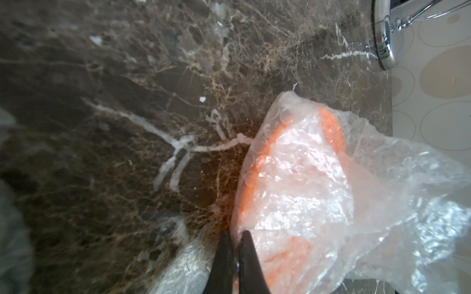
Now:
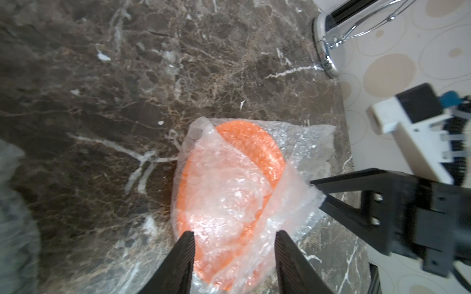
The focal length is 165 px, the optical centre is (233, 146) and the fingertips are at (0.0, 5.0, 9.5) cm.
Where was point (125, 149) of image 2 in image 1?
[158, 130]
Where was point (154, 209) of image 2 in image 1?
[187, 212]
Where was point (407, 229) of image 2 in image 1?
out of view
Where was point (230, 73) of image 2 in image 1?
[285, 46]
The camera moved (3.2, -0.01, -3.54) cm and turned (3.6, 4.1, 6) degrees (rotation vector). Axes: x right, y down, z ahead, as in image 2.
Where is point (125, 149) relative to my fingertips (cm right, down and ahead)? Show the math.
In image 1: (158, 130)
Lens distortion: small
With the camera's turn undone = (158, 130) rotated by (-3.6, -4.1, -6) degrees = (143, 149)
Shift in x = 143 - 125 = 18 px
Pixels from centre = 143 - 233 = -90 px
Depth = (focal length × move right - pixels from centre × move ahead) / shift = (165 × 3.2 - (-90) × (-3.54)) / 18 = (528 - 318.6) / 18 = 209.4 / 18 = 11.6 cm
Right of the camera = (x - centre x) × depth / focal length = (125 - 233) × 11.6 / 165 = -7.6 cm
Down from the camera = (y - centre y) × depth / focal length = (149 - 146) × 11.6 / 165 = 0.2 cm
Offset = (right, down, depth) - fingertips = (-7.6, 0.2, 11.6) - (0.0, 5.0, 9.5) = (-7.6, -4.8, 2.1) cm
If I closed now, would that point be between the fingertips? no
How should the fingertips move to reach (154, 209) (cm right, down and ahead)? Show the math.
In image 1: (187, 212)
Lens distortion: small
With the camera's turn undone = (187, 212) rotated by (-3.6, -4.1, -6) degrees = (181, 231)
Shift in x = 181 - 154 = 27 px
Pixels from centre = 181 - 233 = -52 px
Depth = (focal length × move right - pixels from centre × move ahead) / shift = (165 × 3.2 - (-52) × (-3.54)) / 27 = (528 - 184.08) / 27 = 343.92 / 27 = 12.7 cm
Right of the camera ≈ -6.1 cm
Down from the camera ≈ 4.5 cm
Offset = (right, down, depth) - fingertips = (-6.1, 4.5, 12.7) - (0.0, 5.0, 9.5) = (-6.1, -0.5, 3.2) cm
If I closed now, would that point be between the fingertips? no
